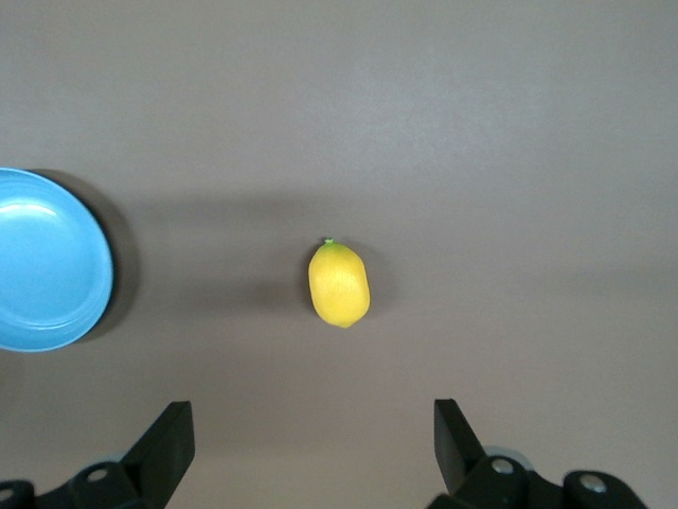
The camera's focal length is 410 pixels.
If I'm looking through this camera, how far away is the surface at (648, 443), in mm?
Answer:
about 500 millimetres
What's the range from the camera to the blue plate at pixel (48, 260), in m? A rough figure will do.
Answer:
about 0.44 metres
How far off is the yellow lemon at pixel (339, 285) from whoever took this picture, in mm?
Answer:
about 400 millimetres
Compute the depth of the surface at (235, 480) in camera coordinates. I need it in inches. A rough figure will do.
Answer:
about 20 inches
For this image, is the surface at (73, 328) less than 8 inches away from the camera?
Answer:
nope
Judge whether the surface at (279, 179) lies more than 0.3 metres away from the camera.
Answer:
yep
